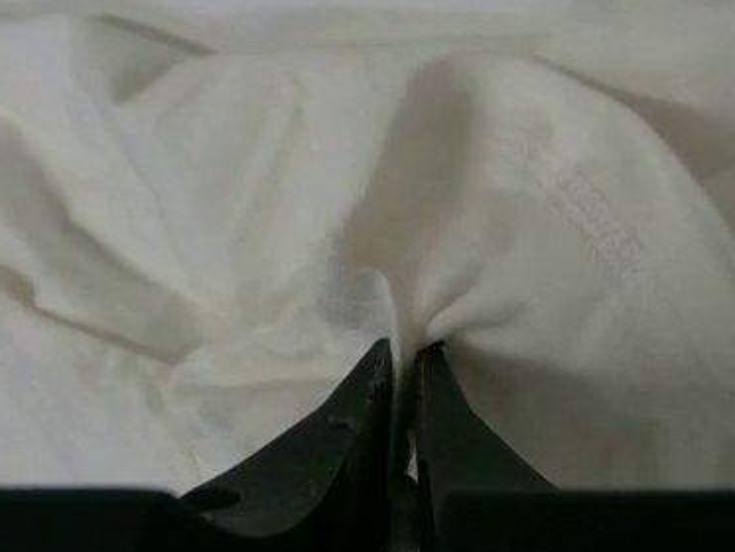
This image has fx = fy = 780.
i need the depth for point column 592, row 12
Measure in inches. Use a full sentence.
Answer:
Along the camera's viewing axis, point column 592, row 12 is 6.5 inches out.
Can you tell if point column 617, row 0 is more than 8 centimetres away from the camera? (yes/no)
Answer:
Yes
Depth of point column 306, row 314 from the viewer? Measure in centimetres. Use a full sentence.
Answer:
The camera is separated from point column 306, row 314 by 20.2 centimetres.
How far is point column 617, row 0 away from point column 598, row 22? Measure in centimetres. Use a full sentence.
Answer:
The Euclidean distance from point column 617, row 0 to point column 598, row 22 measures 0.6 centimetres.
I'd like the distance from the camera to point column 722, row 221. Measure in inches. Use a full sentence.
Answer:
From the viewpoint of this photo, point column 722, row 221 is 5.7 inches away.
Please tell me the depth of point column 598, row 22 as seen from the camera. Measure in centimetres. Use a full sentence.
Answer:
Point column 598, row 22 sits 16.3 centimetres from the camera.
